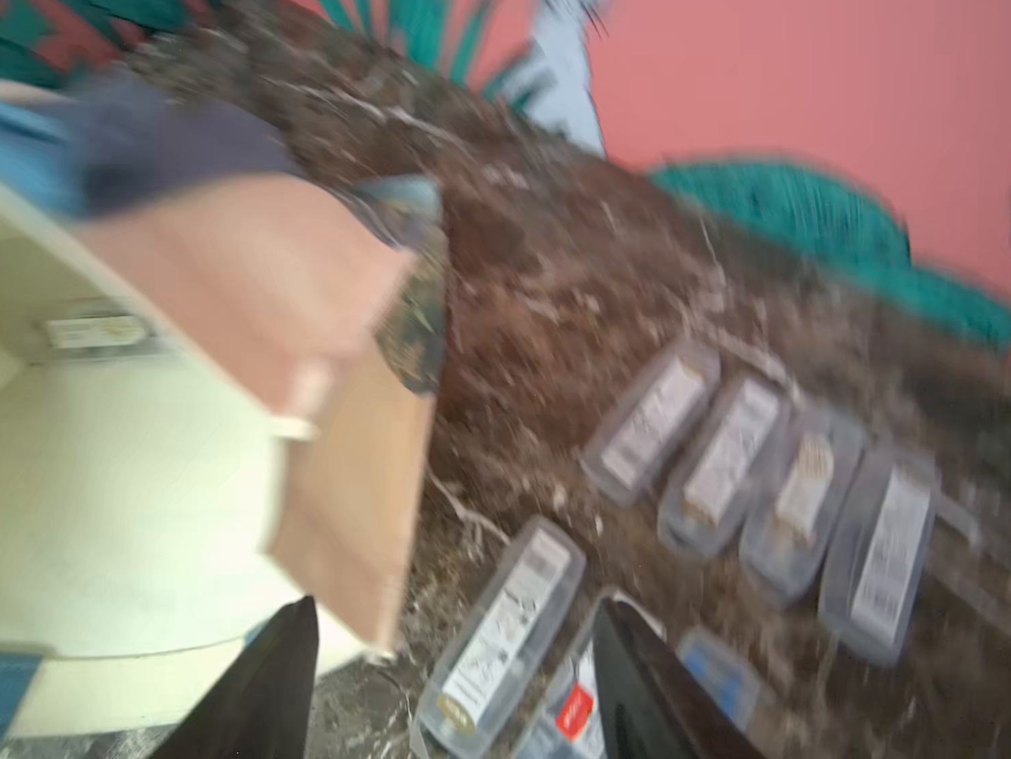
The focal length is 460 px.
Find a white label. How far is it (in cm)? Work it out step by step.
Position in the image: (901, 520)
Edges: (869, 632), (915, 481)
Size in pixels = sqrt((915 - 869)^2 + (632 - 481)^2) = 158 px
Real size: about 11.1 cm
Depth = focal length * real size / size in pixels = 460 * 11.1 / 158 = 32.3 cm
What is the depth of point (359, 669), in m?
0.278
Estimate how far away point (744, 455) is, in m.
0.332
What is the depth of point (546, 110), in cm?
49.9
